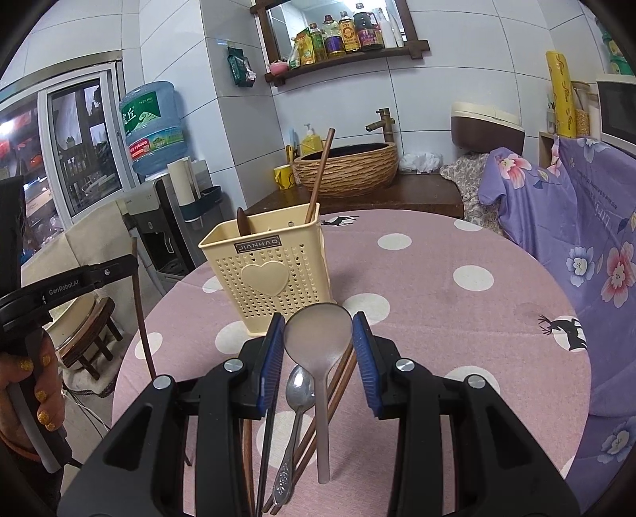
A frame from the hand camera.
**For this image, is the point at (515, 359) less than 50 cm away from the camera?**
yes

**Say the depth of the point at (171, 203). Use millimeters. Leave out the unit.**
784

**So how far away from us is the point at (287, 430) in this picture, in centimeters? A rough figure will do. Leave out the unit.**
20

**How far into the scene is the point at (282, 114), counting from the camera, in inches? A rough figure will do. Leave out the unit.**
43

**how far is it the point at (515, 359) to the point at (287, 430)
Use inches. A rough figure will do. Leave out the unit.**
11

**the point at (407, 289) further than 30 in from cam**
no

